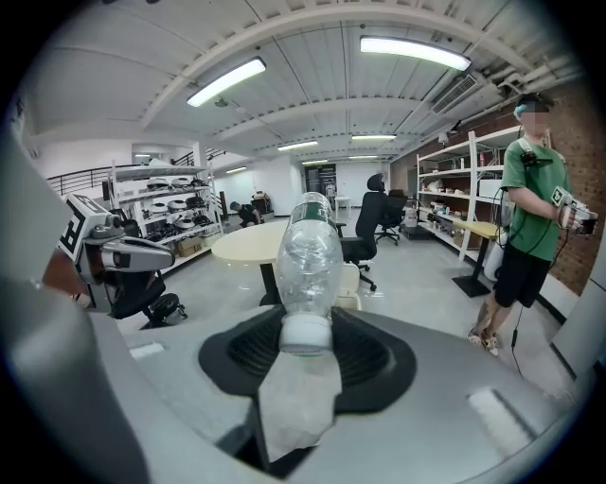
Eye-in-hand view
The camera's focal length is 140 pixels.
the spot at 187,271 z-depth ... 2.01 m
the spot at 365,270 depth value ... 1.74 m
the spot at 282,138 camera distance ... 3.69 m
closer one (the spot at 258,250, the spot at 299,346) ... the spot at 299,346
